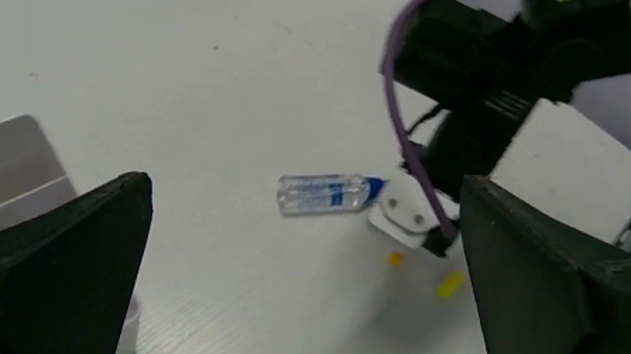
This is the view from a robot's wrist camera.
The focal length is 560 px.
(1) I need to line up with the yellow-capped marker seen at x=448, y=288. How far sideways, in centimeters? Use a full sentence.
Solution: I need to move sideways to line up with the yellow-capped marker seen at x=448, y=288, and the move is 12.5 centimeters right.
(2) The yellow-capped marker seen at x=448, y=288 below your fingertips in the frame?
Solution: Yes.
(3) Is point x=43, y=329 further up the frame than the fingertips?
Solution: No.
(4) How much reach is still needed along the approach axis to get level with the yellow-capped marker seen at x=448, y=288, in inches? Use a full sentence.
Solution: Looking down the gripper's axis, the fingertips are behind the yellow-capped marker seen at x=448, y=288 by 5.3 inches.
